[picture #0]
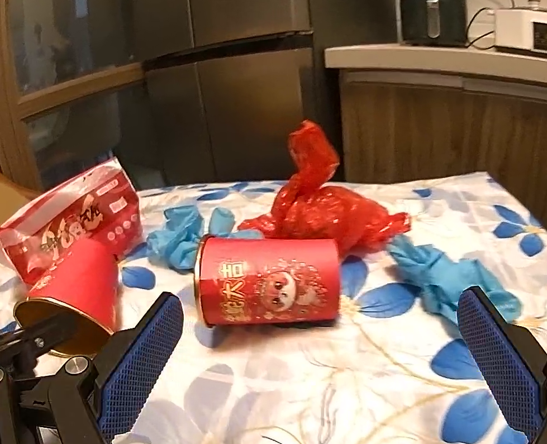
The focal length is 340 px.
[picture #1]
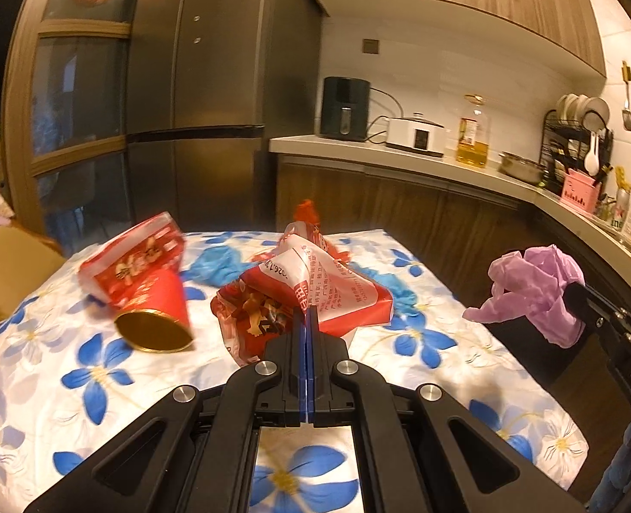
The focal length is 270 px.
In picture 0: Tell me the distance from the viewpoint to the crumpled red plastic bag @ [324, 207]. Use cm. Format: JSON {"answer_cm": 25.7}
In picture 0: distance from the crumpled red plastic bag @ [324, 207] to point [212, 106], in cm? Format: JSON {"answer_cm": 78.6}
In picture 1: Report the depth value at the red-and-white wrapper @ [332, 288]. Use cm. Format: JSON {"answer_cm": 12.9}
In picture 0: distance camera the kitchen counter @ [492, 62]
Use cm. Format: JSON {"answer_cm": 53.2}
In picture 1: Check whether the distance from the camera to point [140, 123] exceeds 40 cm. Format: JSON {"answer": true}
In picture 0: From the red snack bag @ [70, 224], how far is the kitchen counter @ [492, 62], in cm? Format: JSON {"answer_cm": 75.8}
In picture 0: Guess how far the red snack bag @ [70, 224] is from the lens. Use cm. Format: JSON {"answer_cm": 28.6}
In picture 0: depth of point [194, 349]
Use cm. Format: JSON {"answer_cm": 21.2}
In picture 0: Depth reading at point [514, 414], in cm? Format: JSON {"answer_cm": 6.0}
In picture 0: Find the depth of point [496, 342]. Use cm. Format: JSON {"answer_cm": 7.6}
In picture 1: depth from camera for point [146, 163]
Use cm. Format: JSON {"answer_cm": 92.2}
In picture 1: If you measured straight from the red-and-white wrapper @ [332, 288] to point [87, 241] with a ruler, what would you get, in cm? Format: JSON {"answer_cm": 133.4}
